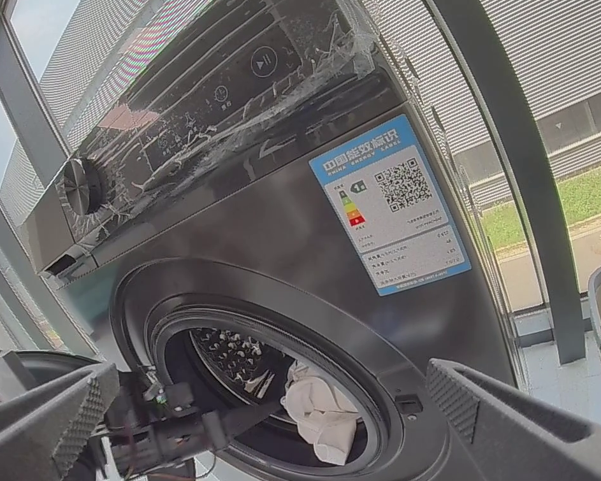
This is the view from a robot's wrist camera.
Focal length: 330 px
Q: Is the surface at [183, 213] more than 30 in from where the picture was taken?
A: Nope
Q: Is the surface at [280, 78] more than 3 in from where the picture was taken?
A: Yep
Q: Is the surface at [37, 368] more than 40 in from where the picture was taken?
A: Nope
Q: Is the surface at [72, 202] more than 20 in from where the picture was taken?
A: Nope
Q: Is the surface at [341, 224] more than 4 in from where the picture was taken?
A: Yep
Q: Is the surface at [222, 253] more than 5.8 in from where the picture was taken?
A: Yep
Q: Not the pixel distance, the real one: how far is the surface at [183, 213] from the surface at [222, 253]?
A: Approx. 1.9 in
